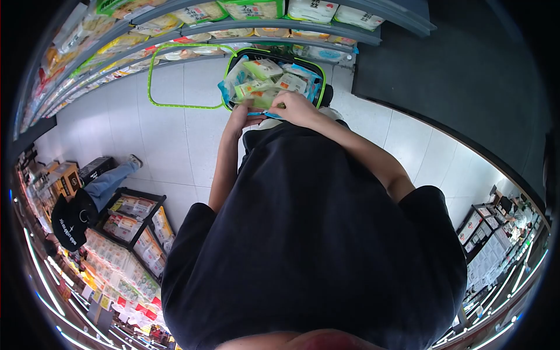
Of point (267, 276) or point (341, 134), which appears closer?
point (267, 276)

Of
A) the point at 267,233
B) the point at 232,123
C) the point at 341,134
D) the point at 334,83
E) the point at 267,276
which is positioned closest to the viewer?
the point at 267,276

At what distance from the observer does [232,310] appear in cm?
14.4

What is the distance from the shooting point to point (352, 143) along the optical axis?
35.7 cm

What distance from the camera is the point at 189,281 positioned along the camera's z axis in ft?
0.588

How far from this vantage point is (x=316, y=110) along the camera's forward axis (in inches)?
15.12

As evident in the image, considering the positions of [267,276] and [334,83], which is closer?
[267,276]

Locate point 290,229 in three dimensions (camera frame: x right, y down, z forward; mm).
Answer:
(7, 70, 214)

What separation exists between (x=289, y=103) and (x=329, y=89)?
1.009 m

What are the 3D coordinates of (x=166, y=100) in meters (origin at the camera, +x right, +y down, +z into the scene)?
(-1.102, -0.680, 1.291)

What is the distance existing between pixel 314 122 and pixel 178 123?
1.523 metres

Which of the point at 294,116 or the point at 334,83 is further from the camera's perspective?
the point at 334,83

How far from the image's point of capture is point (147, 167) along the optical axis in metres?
1.712

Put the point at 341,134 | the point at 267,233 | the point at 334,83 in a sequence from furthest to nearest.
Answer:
the point at 334,83
the point at 341,134
the point at 267,233

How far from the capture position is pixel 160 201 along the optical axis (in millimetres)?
1793

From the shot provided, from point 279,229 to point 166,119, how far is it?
5.775 feet

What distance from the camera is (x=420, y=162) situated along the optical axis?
1.563 meters

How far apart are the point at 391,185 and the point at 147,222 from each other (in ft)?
7.112

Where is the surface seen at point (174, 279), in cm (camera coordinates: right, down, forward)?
(-15.6, 15.1, 18.4)

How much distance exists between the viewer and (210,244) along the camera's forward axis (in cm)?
22.2

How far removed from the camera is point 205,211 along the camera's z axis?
0.344 meters

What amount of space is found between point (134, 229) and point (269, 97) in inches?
80.28

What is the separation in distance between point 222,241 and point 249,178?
123mm
